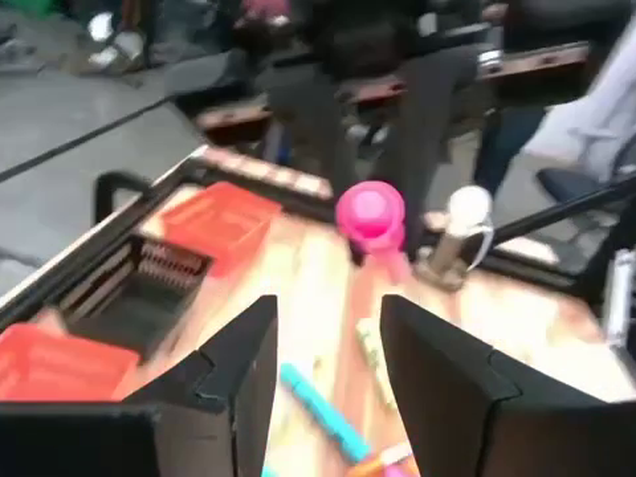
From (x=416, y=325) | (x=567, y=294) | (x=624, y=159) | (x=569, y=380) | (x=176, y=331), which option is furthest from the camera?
(x=624, y=159)

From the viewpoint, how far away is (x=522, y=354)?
1.915 feet

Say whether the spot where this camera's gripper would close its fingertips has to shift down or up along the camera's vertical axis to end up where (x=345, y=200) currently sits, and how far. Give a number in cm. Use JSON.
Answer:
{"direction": "up", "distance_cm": 3.2}

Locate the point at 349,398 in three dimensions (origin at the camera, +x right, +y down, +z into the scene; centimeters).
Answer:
(3.2, 16.6, 44.7)

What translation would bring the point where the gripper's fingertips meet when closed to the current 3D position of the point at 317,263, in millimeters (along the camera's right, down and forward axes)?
(-6, 17, 539)

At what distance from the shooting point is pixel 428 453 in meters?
0.081

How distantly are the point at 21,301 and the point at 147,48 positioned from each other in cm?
457.3

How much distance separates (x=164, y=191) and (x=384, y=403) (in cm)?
47.0

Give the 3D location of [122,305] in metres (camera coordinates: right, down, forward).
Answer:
(-0.223, 0.076, 0.475)

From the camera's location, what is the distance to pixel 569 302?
0.735 metres

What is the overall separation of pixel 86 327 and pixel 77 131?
9.971 ft

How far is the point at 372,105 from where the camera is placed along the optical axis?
0.192m

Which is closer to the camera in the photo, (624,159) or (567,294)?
(567,294)

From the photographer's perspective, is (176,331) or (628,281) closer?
(176,331)

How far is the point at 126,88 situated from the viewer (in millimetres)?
3913

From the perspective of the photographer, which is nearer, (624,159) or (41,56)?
(624,159)

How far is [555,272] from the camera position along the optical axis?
2.564ft

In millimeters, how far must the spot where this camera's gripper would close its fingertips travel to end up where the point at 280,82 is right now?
109

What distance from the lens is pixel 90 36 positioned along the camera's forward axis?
3959mm

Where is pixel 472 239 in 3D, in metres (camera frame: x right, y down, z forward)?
(0.255, 0.001, 0.727)

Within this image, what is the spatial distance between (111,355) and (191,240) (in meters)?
0.208

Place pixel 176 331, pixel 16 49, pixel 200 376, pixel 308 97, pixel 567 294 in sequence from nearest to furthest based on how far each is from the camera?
pixel 200 376, pixel 308 97, pixel 176 331, pixel 567 294, pixel 16 49

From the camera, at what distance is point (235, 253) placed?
1.805 feet

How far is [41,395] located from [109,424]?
1.345 ft

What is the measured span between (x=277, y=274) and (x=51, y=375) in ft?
1.008

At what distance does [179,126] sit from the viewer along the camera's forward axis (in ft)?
11.369

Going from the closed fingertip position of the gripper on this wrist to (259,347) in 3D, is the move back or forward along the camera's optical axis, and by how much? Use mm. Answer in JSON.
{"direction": "back", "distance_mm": 34}
